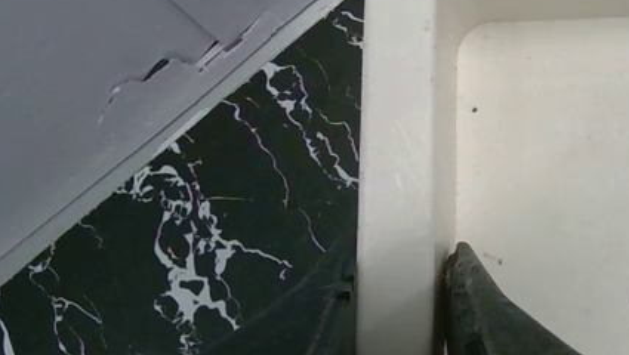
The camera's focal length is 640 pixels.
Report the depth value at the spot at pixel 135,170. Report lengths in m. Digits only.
0.462
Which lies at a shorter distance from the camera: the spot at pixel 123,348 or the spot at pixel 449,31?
spot at pixel 449,31
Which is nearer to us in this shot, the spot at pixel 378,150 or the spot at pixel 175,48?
spot at pixel 378,150
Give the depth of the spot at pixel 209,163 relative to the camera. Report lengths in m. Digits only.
0.446
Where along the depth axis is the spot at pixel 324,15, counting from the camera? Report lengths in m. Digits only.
0.437
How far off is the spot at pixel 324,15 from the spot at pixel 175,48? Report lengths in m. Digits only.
0.099
